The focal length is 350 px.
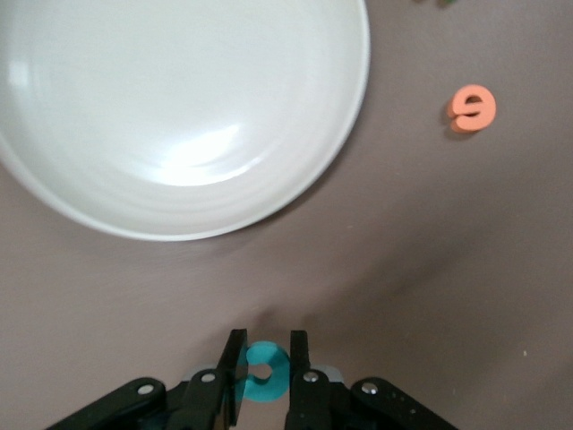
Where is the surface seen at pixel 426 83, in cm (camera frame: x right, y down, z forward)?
(8.1, -8.0, 20.4)

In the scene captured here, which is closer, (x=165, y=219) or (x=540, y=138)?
(x=165, y=219)

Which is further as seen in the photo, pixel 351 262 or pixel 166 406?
pixel 351 262

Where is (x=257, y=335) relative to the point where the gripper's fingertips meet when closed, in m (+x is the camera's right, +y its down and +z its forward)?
(-0.008, 0.005, 0.035)

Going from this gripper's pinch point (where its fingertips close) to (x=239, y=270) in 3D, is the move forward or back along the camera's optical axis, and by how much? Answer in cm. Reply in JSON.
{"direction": "forward", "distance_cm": 3.6}

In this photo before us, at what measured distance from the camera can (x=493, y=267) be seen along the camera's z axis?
0.204m

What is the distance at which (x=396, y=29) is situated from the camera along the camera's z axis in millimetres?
203

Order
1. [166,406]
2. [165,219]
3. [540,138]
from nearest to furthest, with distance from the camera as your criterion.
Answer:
[166,406] < [165,219] < [540,138]

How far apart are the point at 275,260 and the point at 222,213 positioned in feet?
0.135

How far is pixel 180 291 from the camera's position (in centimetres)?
19.9

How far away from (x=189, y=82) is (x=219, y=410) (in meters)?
0.167

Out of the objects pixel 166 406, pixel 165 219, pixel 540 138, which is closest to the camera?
pixel 166 406

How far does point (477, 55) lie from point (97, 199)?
0.232 metres

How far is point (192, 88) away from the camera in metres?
0.195

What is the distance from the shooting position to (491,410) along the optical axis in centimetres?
20.3

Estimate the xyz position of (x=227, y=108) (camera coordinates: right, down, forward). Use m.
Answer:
(-0.035, -0.062, 0.195)

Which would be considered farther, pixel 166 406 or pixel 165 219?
pixel 165 219

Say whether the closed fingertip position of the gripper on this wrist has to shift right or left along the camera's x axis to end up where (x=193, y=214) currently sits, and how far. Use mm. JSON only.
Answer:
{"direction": "left", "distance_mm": 41}

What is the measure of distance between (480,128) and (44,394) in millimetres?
290

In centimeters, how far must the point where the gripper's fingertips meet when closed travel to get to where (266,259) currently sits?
5.3

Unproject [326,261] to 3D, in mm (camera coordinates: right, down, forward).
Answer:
(21, 24, 201)

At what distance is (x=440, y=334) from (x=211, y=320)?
13.4 centimetres

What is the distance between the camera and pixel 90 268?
198 mm

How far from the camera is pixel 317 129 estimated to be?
0.189 m

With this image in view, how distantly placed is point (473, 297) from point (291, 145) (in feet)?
0.455

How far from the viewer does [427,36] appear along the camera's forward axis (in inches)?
8.02

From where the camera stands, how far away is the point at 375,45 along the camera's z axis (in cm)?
20.3
